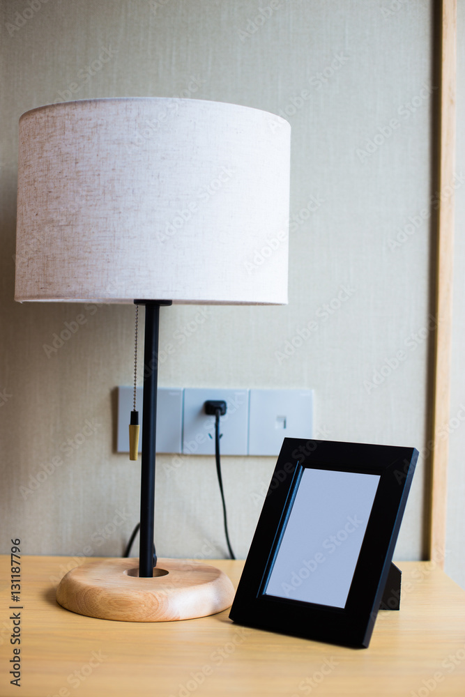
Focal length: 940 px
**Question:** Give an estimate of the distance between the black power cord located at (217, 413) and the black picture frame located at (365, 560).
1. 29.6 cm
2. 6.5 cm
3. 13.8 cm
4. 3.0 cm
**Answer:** 1.

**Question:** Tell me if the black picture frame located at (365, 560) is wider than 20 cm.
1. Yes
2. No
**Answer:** 2.

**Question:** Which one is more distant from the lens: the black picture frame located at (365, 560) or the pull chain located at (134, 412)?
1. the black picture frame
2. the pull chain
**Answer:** 2.

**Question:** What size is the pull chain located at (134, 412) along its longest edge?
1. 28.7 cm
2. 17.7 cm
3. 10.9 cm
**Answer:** 2.

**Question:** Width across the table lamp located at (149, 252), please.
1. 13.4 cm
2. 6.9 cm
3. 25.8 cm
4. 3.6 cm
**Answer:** 3.

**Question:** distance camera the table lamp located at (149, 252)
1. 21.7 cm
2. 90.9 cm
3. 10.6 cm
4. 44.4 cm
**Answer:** 2.

